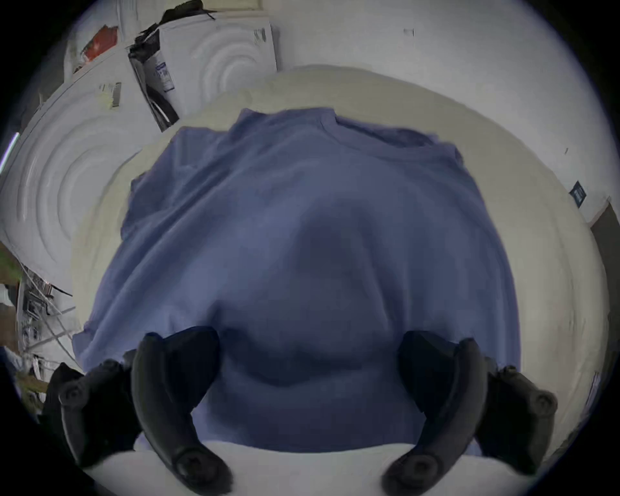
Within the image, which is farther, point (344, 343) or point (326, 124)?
point (326, 124)

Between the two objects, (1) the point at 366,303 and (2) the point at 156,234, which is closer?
(1) the point at 366,303

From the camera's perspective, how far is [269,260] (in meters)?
0.100

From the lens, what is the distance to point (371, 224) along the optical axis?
104mm

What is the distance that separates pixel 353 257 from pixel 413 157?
0.117 metres

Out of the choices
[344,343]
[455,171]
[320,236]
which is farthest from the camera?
[455,171]

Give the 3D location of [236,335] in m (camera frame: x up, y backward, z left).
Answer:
(-0.047, -0.087, 0.040)

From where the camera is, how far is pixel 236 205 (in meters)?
0.120

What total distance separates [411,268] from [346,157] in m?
0.094

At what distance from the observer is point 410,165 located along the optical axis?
4.87 inches

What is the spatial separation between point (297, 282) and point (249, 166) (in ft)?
0.336

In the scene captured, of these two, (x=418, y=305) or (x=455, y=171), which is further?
(x=455, y=171)

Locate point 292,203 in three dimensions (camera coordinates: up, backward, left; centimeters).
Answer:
(2.8, -11.2, 1.1)

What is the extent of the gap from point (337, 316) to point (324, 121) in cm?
20.1

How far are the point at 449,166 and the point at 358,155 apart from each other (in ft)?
0.315

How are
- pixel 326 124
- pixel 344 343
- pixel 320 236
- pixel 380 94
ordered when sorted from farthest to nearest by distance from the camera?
1. pixel 380 94
2. pixel 326 124
3. pixel 320 236
4. pixel 344 343

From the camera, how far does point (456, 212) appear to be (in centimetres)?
10.2

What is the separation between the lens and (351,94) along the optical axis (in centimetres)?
24.6

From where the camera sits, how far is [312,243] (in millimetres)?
102

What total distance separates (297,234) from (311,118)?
16.8 centimetres

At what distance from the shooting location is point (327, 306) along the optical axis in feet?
0.293

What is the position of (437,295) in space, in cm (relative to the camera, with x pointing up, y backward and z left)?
(-2.6, -8.5, -7.1)

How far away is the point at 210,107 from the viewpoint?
294 millimetres
